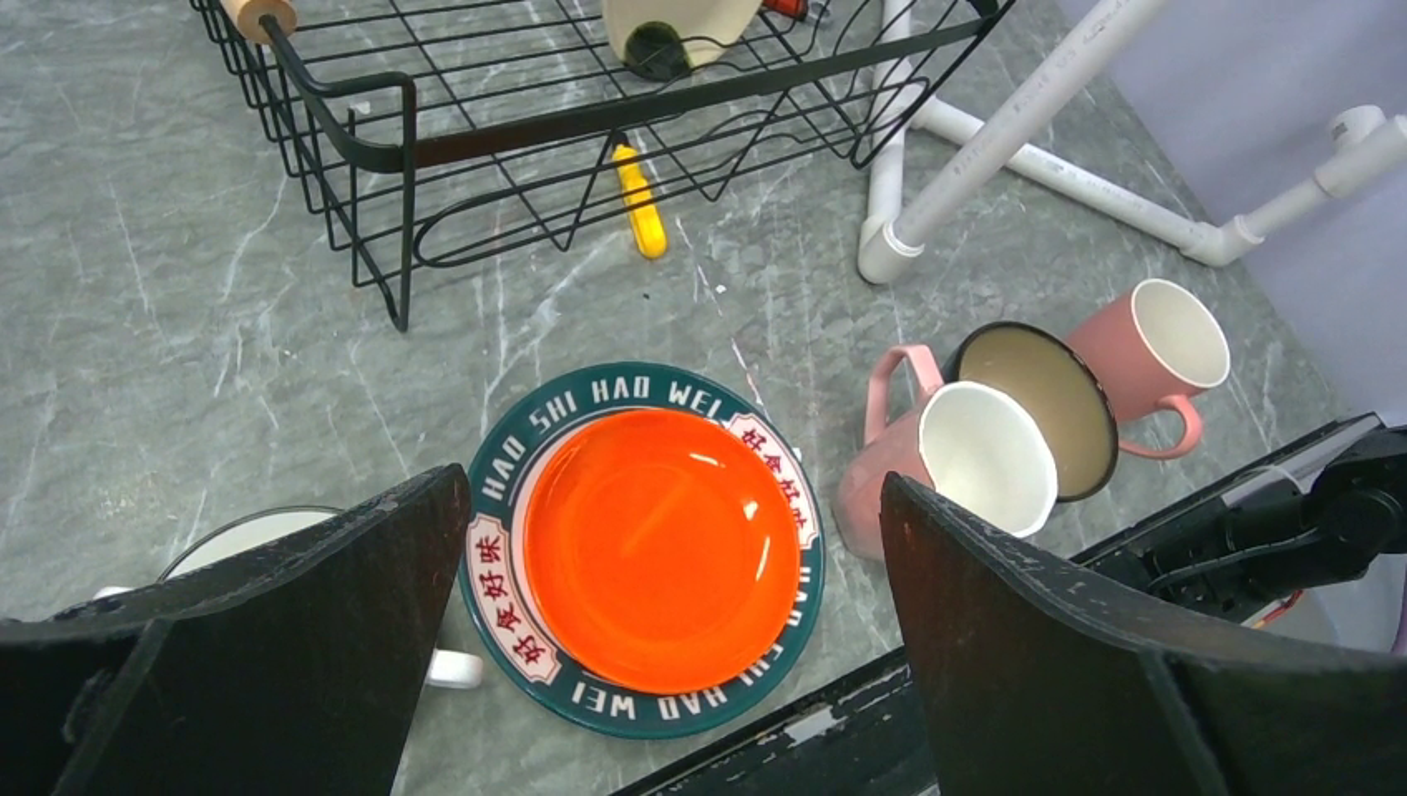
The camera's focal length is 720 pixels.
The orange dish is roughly 5.9 inches across.
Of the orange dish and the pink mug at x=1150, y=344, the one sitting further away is the pink mug.
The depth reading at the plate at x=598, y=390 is 16.1 inches.
